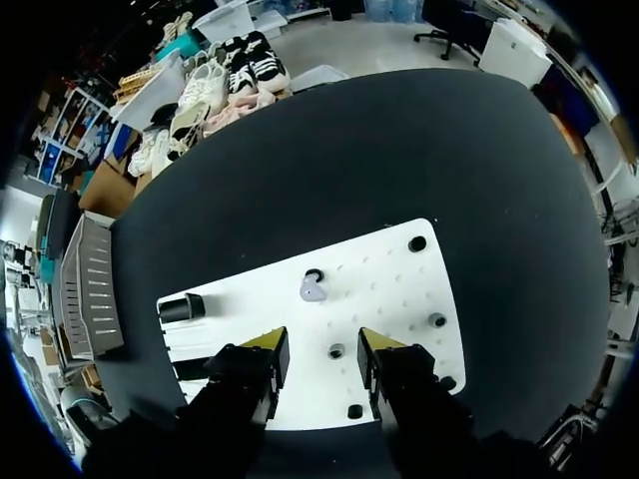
camera range to the earbud at pixel (312, 289) ... 127 millimeters
pixel (430, 119) or pixel (269, 78) nearer camera ... pixel (430, 119)
d(pixel (430, 119), the earbud at pixel (312, 289)) ... 210 millimeters
lens-to-pixel (419, 81) distance ... 182 millimeters
excess range of pixel (284, 119) relative to pixel (431, 225) ... 42 millimeters
viewer distance to pixel (355, 179) ... 176 millimeters
